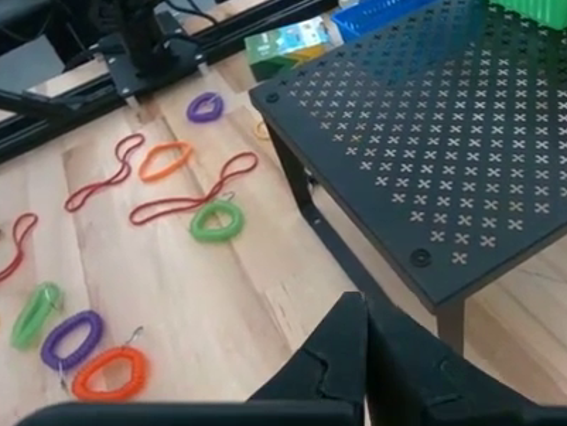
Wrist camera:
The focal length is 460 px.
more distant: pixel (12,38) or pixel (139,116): pixel (12,38)
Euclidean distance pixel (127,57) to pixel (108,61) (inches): 1.3
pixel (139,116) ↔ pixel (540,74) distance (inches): 19.7
